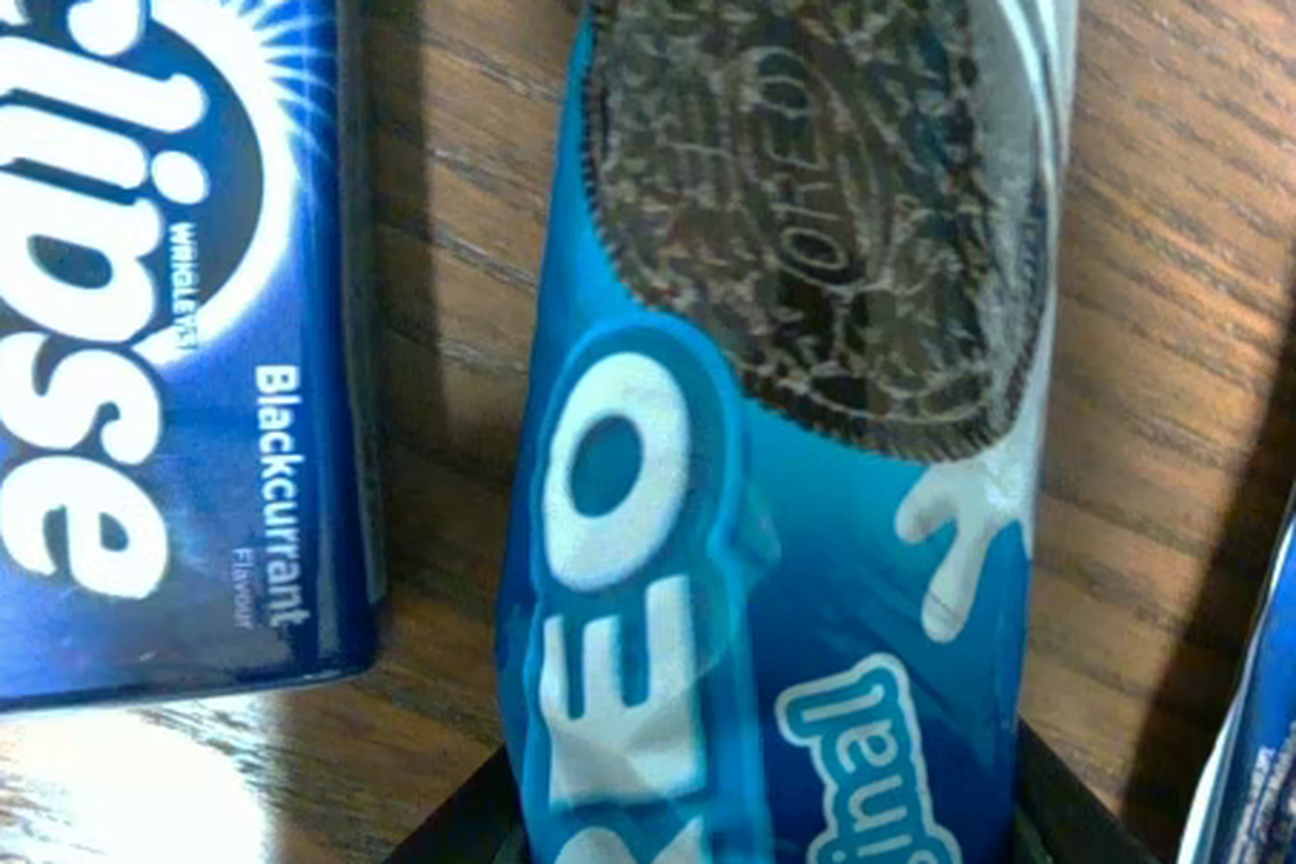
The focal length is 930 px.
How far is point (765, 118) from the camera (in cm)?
6.7
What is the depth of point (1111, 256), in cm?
11.6
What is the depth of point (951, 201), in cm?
6.9
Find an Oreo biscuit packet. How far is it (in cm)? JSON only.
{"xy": [768, 576], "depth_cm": 6.7}
